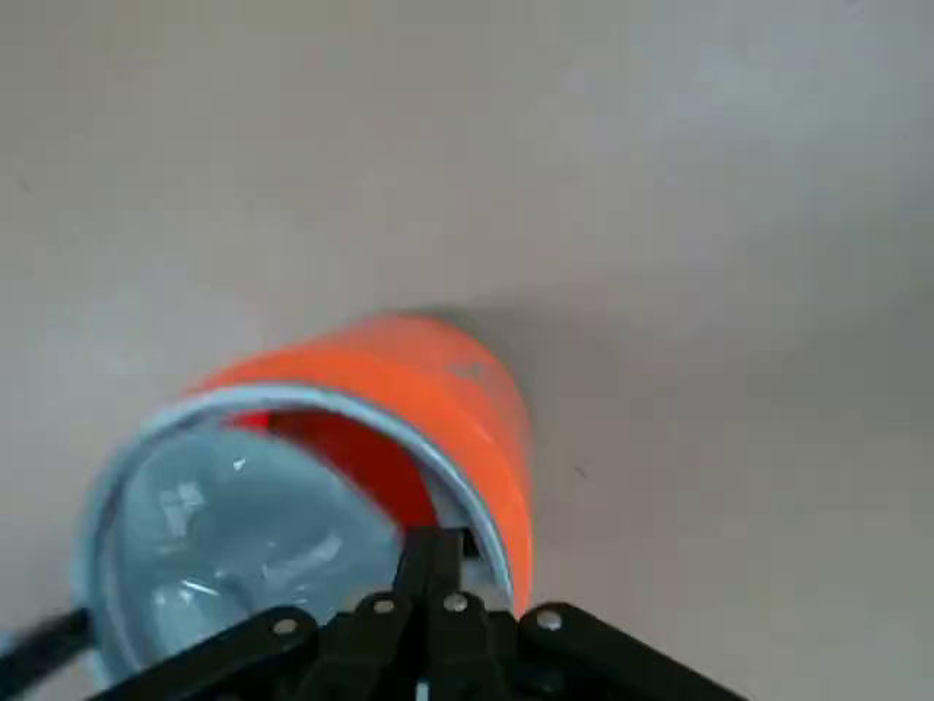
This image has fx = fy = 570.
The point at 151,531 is 214 millimeters above the work surface.
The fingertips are 249 millimeters off the work surface.
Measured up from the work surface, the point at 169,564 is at 212 millimeters.
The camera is 394 millimeters above the work surface.
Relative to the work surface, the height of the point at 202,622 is 212 millimeters.
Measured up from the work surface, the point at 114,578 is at 213 millimeters.
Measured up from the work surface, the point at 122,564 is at 213 millimeters.
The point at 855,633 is 0 millimeters above the work surface.
